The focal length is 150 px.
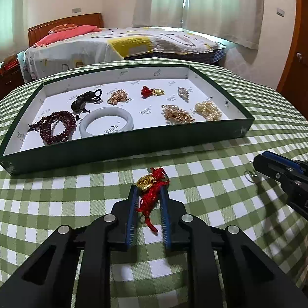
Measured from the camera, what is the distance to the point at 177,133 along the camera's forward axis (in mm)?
150

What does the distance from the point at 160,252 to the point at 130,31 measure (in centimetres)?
124.7

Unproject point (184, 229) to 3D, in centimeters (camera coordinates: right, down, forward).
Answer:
(1.7, 4.1, 7.4)

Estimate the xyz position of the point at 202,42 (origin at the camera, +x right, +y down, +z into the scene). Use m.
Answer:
(0.442, -0.982, 1.004)

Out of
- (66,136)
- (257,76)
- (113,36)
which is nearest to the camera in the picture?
(66,136)

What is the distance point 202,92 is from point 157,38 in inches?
20.40

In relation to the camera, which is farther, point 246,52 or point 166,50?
point 246,52

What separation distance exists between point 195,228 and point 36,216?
140 mm

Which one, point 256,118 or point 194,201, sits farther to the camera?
point 256,118

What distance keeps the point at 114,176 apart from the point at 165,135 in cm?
6.4

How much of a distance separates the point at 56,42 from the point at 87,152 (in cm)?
185.7

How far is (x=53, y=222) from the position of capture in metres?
0.102

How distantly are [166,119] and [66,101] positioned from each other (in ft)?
0.613

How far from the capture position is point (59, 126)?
183mm

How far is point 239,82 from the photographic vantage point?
380 mm

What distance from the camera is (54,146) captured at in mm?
115

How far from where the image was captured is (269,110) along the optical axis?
27.8 centimetres

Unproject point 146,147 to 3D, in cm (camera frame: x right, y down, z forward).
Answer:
(-0.8, -0.7, 15.6)

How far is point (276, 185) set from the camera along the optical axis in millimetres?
142

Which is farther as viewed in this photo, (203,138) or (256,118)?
(256,118)

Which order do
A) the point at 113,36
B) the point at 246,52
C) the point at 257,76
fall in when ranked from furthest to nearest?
the point at 257,76 > the point at 246,52 > the point at 113,36

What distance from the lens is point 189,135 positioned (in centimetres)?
15.7

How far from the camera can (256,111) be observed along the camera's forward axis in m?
0.259
